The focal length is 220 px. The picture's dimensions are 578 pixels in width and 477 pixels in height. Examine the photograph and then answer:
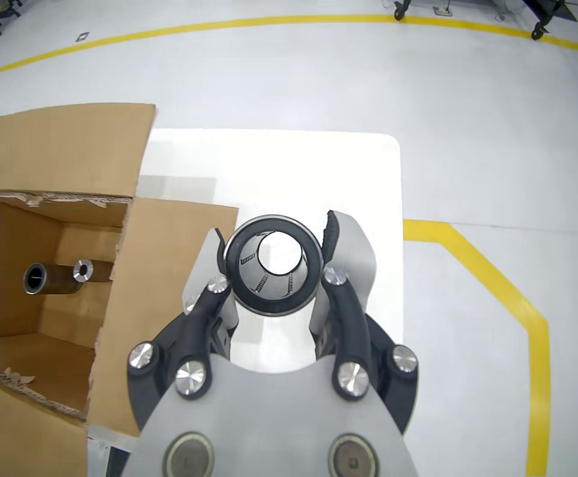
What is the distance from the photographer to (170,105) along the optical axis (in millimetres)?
1321

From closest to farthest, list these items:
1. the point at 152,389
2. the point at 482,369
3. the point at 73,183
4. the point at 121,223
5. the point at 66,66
the point at 152,389, the point at 73,183, the point at 121,223, the point at 482,369, the point at 66,66

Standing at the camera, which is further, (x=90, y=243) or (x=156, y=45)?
(x=156, y=45)

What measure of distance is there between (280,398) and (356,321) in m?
0.03

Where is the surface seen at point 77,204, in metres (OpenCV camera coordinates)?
(-0.264, -0.032, 0.269)

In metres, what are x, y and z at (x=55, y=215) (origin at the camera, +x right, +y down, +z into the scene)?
(-0.394, -0.024, 0.357)

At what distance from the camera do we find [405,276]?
34.88 inches

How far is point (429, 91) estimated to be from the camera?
3.765ft

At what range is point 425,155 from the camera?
40.75 inches

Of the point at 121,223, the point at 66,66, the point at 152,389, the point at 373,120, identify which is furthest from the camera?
the point at 66,66

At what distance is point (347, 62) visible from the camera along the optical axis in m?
1.27

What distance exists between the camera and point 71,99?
147.4cm

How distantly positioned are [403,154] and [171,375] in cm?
125.3

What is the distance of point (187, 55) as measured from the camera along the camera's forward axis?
144.6 centimetres

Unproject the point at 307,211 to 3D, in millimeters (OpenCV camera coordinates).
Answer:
(47, -30, 380)

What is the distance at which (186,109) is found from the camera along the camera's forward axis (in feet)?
4.26

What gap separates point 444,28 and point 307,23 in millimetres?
945

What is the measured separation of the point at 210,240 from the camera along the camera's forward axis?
0.11 metres

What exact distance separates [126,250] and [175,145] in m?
0.31

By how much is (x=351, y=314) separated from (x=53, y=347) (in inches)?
19.42

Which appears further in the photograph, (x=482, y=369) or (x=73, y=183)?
(x=482, y=369)

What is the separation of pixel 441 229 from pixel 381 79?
93.0 cm
